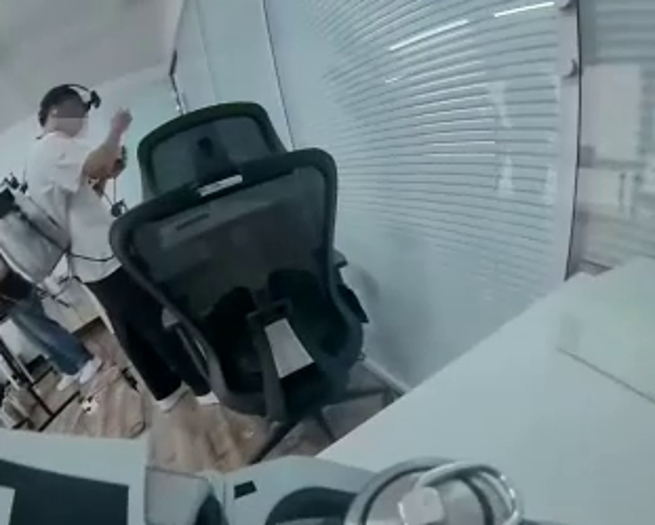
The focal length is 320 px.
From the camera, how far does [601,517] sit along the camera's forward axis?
0.11 metres

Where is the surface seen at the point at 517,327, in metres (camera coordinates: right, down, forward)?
(0.235, 0.072, 0.346)

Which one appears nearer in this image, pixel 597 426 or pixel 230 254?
pixel 597 426

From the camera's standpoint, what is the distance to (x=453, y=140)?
25.72 inches

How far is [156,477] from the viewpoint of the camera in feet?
0.31

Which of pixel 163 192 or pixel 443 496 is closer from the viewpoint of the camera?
pixel 443 496

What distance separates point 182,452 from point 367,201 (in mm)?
1381

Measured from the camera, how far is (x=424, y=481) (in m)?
0.08

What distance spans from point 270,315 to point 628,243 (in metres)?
0.79

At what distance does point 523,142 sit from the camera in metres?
0.51

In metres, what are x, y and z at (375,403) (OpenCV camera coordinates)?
(0.189, 0.603, 1.277)

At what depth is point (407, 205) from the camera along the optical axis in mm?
865

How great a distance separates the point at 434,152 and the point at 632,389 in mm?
637

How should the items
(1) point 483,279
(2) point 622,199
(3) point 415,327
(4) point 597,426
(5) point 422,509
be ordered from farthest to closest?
(3) point 415,327 > (1) point 483,279 > (2) point 622,199 > (4) point 597,426 > (5) point 422,509

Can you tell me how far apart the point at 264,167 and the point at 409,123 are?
0.34 m

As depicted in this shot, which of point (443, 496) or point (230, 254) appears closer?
point (443, 496)

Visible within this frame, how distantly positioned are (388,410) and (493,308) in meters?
0.52

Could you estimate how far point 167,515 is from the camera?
0.08 m

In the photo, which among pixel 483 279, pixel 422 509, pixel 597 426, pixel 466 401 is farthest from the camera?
pixel 483 279

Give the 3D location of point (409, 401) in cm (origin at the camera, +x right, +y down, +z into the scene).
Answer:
(7.8, 13.7, 28.9)

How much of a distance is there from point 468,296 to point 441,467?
0.74 m

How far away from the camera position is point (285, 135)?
4.545 feet

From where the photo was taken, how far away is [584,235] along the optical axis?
439 millimetres
